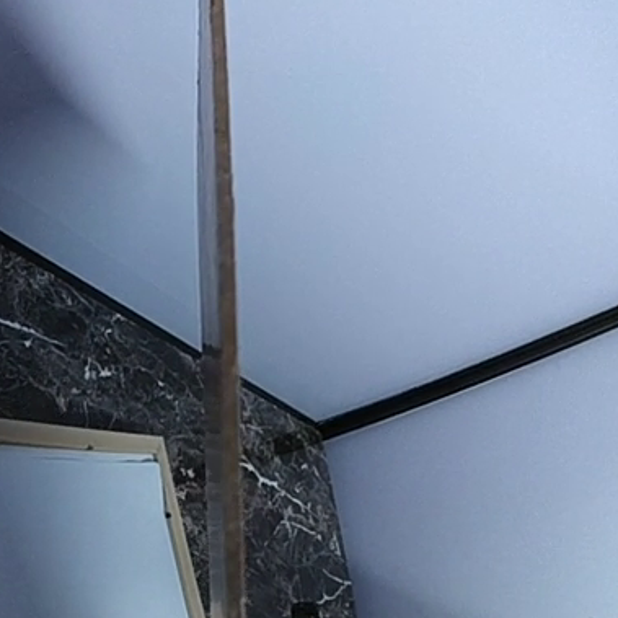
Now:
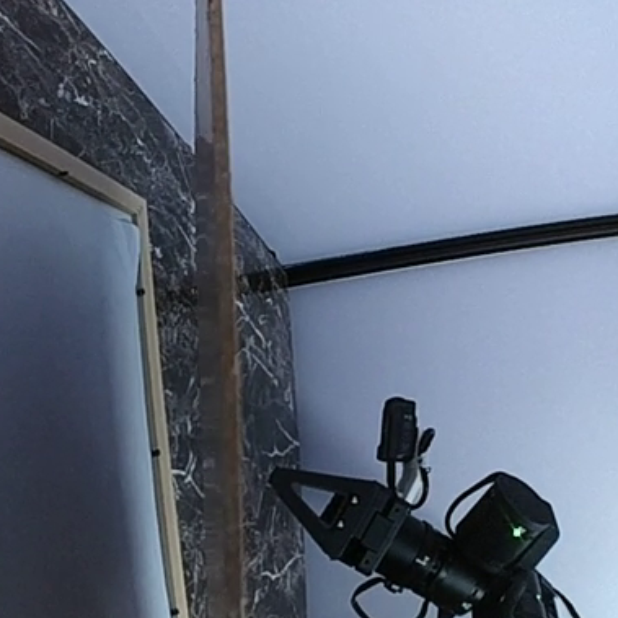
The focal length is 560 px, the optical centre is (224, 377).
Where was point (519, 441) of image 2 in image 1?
[550, 544]
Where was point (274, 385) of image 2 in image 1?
[318, 540]
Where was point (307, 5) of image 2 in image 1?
[273, 241]
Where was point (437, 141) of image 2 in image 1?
[421, 304]
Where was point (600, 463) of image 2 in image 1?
out of view
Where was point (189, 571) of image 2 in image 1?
out of view
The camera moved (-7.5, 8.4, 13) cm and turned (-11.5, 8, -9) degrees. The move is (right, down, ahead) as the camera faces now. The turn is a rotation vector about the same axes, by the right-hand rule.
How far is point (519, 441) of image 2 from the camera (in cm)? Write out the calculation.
Same point in image 1: (550, 544)
Lens distortion: too large to triangulate
Estimated depth ≈ 82.2 cm
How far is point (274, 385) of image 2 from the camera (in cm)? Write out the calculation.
Same point in image 1: (318, 540)
Lens distortion: too large to triangulate
Estimated depth ≈ 79.9 cm
